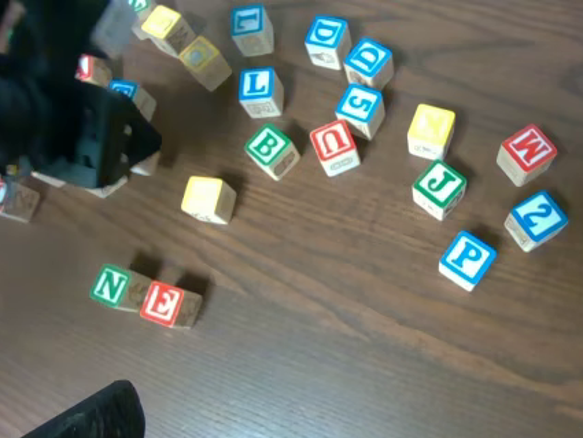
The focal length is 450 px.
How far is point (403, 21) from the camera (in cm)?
40.9
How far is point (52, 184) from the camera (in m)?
0.42
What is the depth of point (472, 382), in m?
0.32
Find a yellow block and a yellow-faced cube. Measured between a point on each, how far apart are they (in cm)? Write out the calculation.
Yellow block: at (431, 128), depth ≈ 34.5 cm
Yellow-faced cube: at (209, 198), depth ≈ 36.1 cm
Gap in the image plane ≈ 18.5 cm
Depth gap = 36.1 - 34.5 = 1.6 cm
Total distance = sqrt(gap in the image plane^2 + depth gap^2) = sqrt(18.5^2 + 1.6^2) = 18.6 cm
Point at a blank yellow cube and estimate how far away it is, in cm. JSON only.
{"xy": [165, 26], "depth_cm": 41.4}
